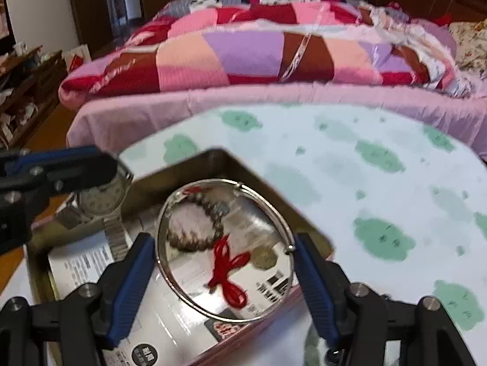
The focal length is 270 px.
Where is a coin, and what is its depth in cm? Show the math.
Location: (263, 256)
Endpoints: (250, 255), (277, 260)
Span in the image = √((277 - 250)² + (260 - 255)²) = 27 px
Physical span ≈ 2.2 cm
Depth = focal length × physical span / span in the image = 270 × 2.2 / 27 = 22.0 cm
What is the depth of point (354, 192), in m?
0.25
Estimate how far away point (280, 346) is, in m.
0.15
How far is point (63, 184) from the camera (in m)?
0.11
